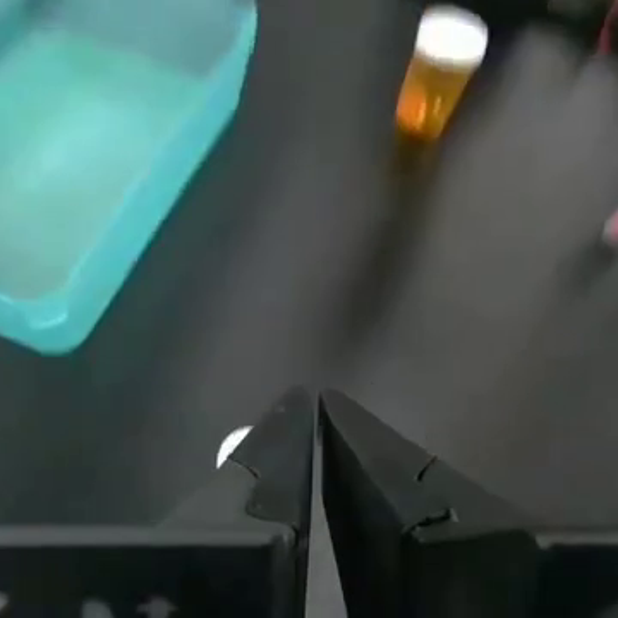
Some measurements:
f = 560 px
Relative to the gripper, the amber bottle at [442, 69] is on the right.
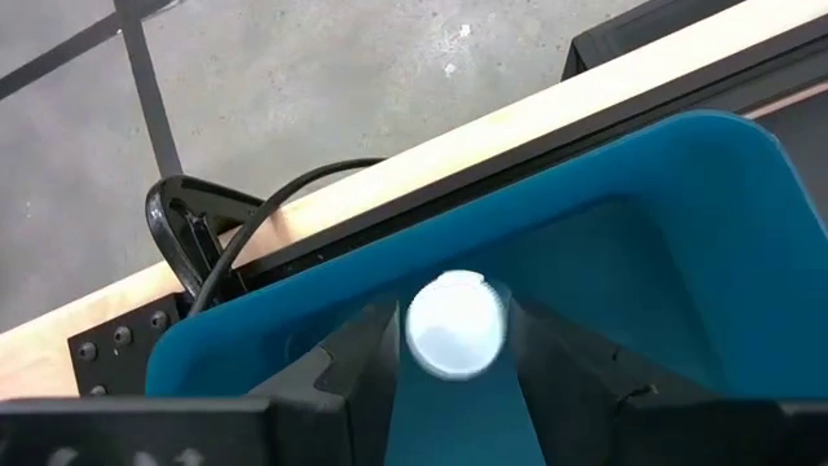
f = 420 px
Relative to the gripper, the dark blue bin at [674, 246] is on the right.
